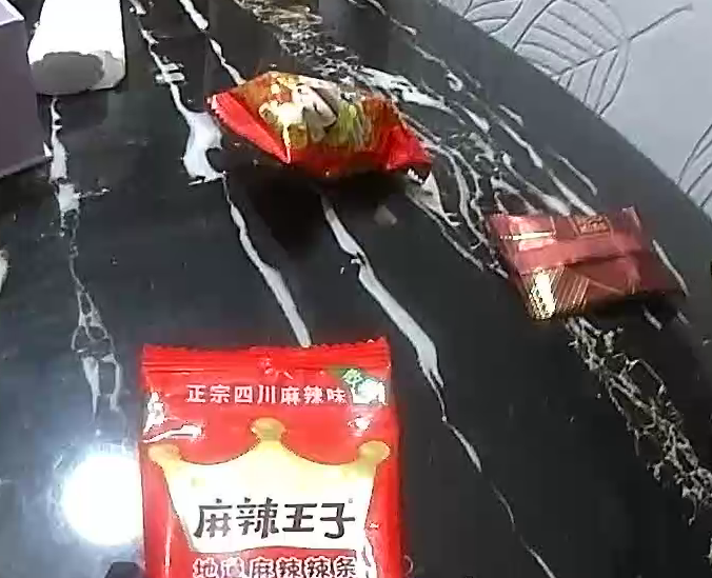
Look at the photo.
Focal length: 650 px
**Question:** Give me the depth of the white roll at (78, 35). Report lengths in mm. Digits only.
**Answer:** 260

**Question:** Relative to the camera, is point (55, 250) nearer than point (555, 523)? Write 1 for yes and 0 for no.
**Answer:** 0

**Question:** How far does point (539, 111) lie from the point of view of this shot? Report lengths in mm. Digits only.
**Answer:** 310

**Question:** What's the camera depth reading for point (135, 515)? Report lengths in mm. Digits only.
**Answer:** 127

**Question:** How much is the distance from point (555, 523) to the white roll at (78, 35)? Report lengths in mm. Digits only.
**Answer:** 270

